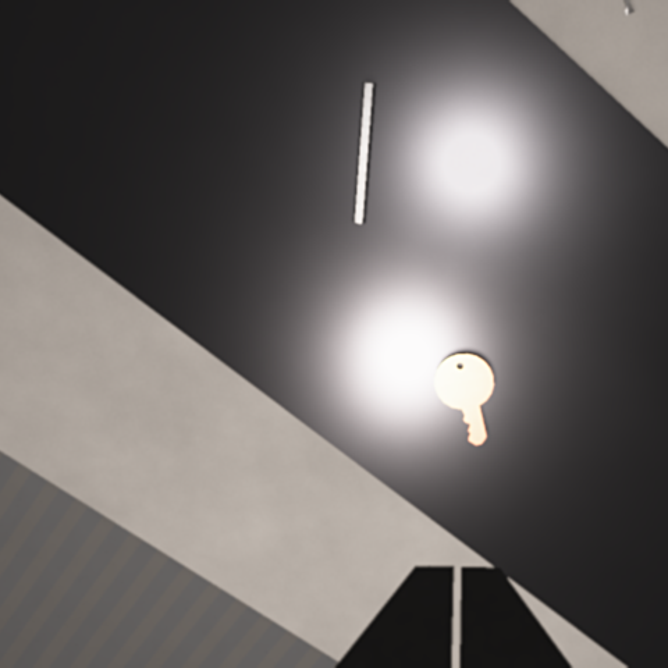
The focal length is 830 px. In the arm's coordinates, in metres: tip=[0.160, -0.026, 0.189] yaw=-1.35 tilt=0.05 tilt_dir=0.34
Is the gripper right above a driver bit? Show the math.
Driver bit: at (363, 152)
Where the gripper would land: (468, 205)
Gap right in the image ≈ -0.044 m
Gap up in the image ≈ 0.022 m
Image right, in the arm's axes = (cos(yaw), sin(yaw)) = (cos(-1.35), sin(-1.35)) = (0.219, -0.976)
Image up, in the arm's axes = (-sin(yaw), cos(yaw)) = (0.976, 0.219)
Move = gap right × image right + gap up × image up = -0.044 × (0.219, -0.976) + 0.022 × (0.976, 0.219) = (0.012, 0.048) m
Goal = tip + move = (0.160, -0.026) + (0.012, 0.048) = (0.172, 0.022) m
Distance to move = √(0.012² + 0.048²) = 0.049 m
Lined up (within 0.02 m)? 0.049 ≥ 0.02, so no
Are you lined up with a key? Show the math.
Key: at (465, 388)
Where the gripper would land: (468, 205)
Gap right in the image ≈ 0.000 m
Gap up in the image ≈ -0.085 m
Image right, in the arm's axes = (cos(yaw), sin(yaw)) = (cos(-1.35), sin(-1.35)) = (0.219, -0.976)
Image up, in the arm's axes = (-sin(yaw), cos(yaw)) = (0.976, 0.219)
Move = gap right × image right + gap up × image up = 0.000 × (0.219, -0.976) + (-0.085) × (0.976, 0.219) = (-0.083, -0.019) m
Goal = tip + move = (0.160, -0.026) + (-0.083, -0.019) = (0.077, -0.045) m
Distance to move = √((-0.083)² + (-0.019)²) = 0.085 m
Lined up (within 0.02 m)? 0.085 ≥ 0.02, so no
